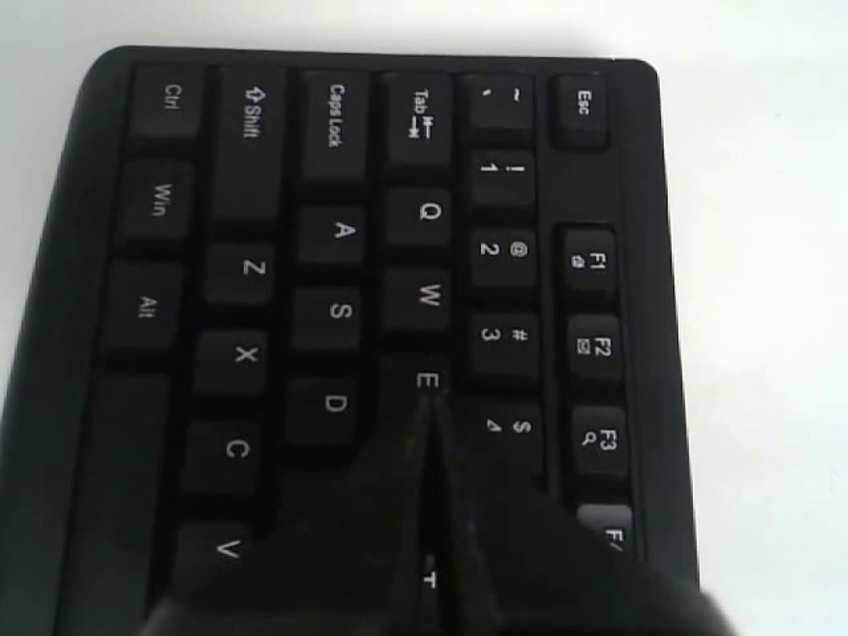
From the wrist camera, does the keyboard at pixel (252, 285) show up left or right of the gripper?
left
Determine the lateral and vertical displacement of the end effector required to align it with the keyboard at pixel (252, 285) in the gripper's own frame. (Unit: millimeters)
38 mm to the left, 25 mm up
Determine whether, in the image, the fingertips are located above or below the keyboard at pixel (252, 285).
below
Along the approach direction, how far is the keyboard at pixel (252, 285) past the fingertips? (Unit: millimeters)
33 mm
